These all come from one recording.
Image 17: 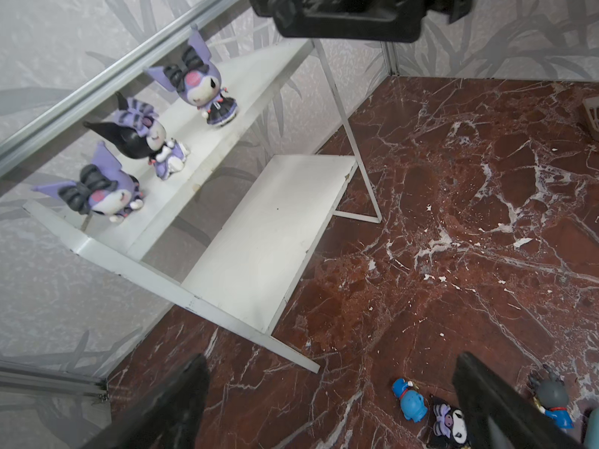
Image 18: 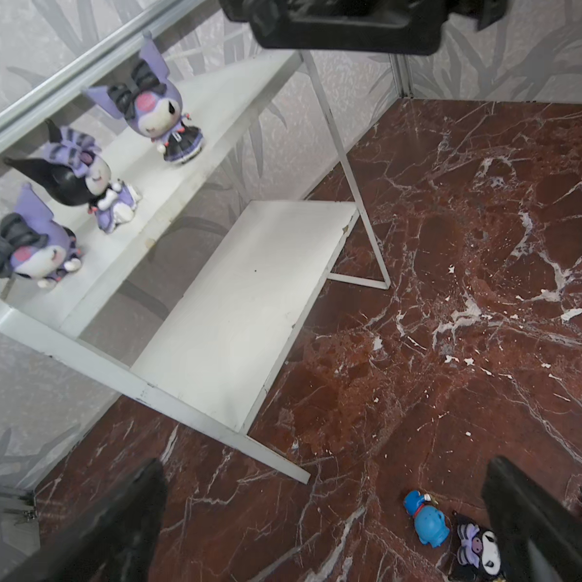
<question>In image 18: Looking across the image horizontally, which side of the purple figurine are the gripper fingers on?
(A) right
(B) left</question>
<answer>A</answer>
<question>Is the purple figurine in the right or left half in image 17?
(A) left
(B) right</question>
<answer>A</answer>
